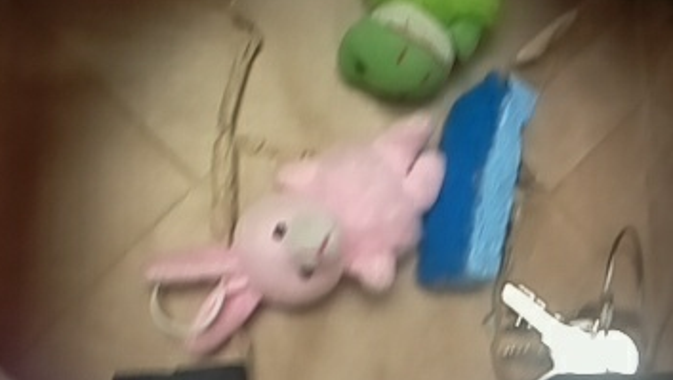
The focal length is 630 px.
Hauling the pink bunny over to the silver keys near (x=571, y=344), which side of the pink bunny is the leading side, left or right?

right

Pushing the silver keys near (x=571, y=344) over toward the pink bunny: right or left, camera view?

left

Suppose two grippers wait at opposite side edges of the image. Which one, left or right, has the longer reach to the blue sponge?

left

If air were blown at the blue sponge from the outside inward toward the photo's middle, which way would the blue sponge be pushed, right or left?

left

